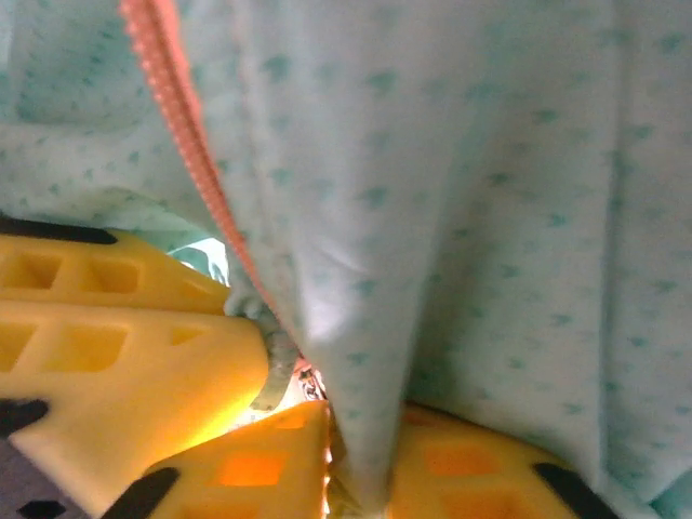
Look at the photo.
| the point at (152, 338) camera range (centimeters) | 7.0 |
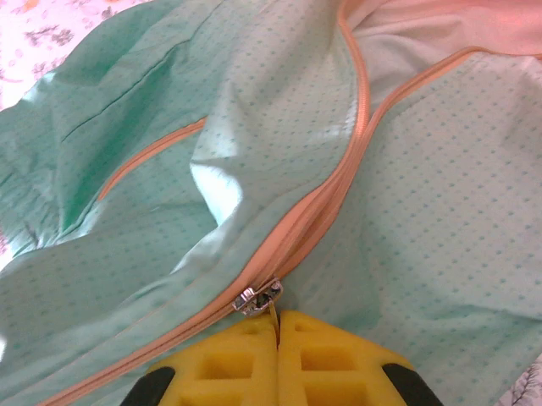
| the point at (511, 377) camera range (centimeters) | 13.2 |
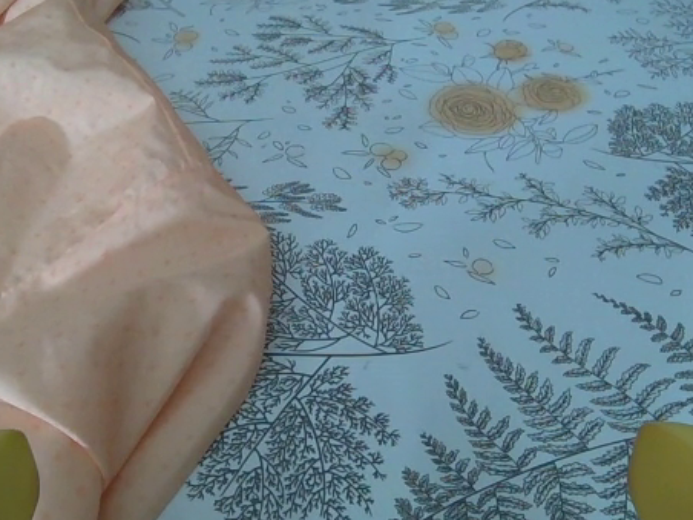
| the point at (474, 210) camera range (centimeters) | 23.5 |
